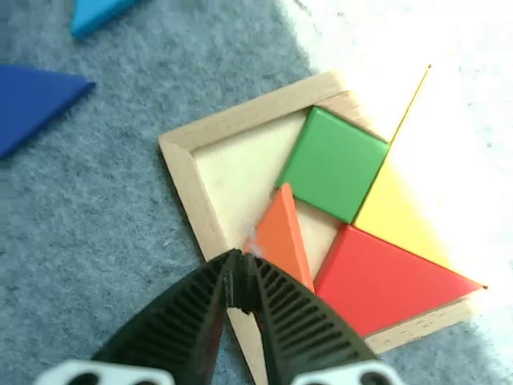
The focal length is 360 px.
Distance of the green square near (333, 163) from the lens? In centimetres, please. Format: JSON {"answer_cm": 15}
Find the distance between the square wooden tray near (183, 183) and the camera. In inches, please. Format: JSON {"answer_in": 6}
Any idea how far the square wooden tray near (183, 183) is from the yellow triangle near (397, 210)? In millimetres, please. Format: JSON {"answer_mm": 89}
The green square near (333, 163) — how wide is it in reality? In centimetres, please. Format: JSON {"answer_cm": 4}
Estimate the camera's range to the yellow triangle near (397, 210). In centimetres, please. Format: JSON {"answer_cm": 15}
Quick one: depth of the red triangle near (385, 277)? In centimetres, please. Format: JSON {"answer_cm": 15}
